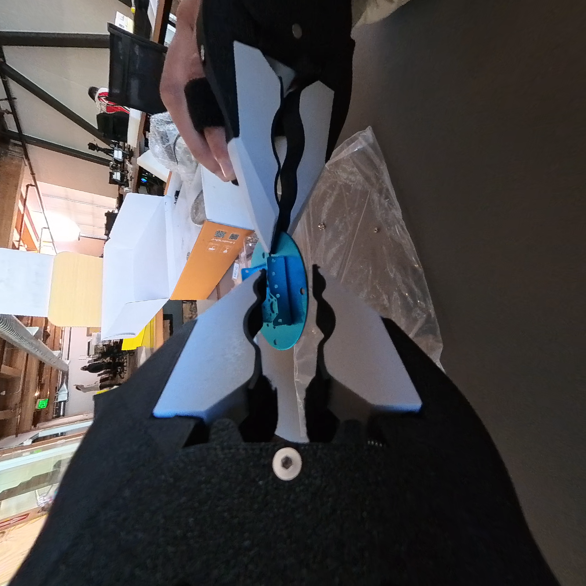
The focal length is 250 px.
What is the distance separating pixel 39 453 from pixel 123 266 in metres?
6.04

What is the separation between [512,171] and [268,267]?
0.557ft

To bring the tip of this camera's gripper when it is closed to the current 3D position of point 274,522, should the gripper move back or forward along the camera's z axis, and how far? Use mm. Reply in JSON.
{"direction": "back", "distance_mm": 110}

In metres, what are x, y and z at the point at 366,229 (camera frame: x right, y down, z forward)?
(0.074, -0.064, 0.247)

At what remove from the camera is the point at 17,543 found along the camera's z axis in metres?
1.54

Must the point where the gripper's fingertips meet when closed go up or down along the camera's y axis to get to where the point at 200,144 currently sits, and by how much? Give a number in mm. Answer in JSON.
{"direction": "up", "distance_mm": 77}

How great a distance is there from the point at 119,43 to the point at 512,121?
2.26 metres

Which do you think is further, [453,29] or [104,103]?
[104,103]

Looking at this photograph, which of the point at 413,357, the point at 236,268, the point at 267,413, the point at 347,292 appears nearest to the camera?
the point at 413,357

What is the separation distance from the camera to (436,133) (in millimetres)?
198

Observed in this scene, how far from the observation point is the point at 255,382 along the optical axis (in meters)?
0.07

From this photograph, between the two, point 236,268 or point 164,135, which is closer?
point 236,268

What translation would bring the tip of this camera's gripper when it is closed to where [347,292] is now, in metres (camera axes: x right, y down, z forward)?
(0.024, 0.014, -0.042)

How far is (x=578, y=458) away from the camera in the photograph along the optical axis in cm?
13.2

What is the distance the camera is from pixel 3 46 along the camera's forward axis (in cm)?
445.1

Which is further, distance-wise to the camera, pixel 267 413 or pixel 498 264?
pixel 267 413

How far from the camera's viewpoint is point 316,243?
0.31 m

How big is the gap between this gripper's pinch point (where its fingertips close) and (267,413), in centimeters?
27.8

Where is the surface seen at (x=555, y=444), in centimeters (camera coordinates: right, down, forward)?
(14.8, 8.6, 13.9)

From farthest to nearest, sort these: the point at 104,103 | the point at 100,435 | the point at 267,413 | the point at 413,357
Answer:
the point at 104,103, the point at 267,413, the point at 413,357, the point at 100,435

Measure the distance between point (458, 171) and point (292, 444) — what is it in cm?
21.9

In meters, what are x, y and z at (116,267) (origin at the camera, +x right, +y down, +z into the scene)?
(-0.580, -0.084, 0.809)

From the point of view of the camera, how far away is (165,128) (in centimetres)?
50.7

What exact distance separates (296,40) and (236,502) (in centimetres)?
18.8

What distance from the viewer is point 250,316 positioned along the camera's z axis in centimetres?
9.7

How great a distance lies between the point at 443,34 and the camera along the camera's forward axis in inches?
7.74

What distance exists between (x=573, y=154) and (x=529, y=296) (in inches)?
3.23
